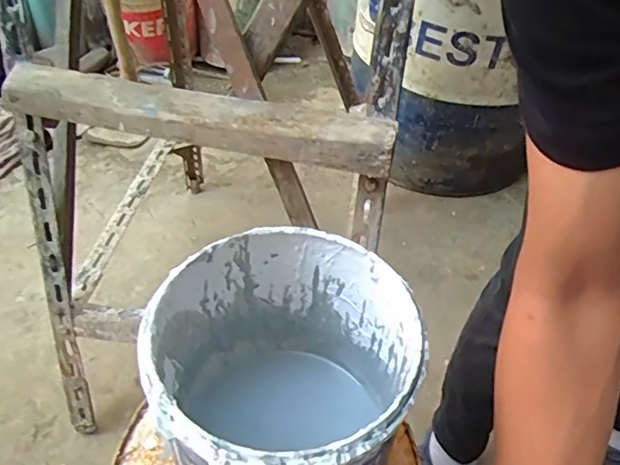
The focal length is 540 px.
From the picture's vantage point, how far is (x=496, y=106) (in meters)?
1.305

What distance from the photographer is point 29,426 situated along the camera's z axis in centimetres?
96.9

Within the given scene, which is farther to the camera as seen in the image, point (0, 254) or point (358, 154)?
point (0, 254)

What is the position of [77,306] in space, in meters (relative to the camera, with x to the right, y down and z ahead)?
(-0.363, 0.115, 0.850)

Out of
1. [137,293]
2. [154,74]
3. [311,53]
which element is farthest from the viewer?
[311,53]

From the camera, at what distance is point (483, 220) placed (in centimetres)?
146.2

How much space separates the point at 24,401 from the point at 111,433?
175mm

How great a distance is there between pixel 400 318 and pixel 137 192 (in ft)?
2.600

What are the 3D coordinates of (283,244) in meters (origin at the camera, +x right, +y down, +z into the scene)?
(-0.021, 0.010, 0.421)

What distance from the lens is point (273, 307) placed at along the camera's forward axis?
18.73 inches

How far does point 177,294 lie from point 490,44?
3.482ft

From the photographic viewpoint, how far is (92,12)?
1.935 m

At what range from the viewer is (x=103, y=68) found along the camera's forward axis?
77.45 inches

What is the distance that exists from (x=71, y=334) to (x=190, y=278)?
1.735 ft

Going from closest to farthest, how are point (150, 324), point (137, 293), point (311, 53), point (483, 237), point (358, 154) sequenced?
1. point (150, 324)
2. point (358, 154)
3. point (137, 293)
4. point (483, 237)
5. point (311, 53)

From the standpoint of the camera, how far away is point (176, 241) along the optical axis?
52.78 inches

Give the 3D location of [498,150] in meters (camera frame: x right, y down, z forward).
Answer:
(0.510, -0.221, 1.430)

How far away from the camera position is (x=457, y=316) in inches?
47.66

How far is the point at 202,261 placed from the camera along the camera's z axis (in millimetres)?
391

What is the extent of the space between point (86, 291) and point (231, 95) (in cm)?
44.4

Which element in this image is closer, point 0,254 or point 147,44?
point 0,254

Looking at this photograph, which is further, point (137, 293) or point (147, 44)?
point (147, 44)

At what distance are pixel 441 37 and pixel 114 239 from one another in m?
0.821
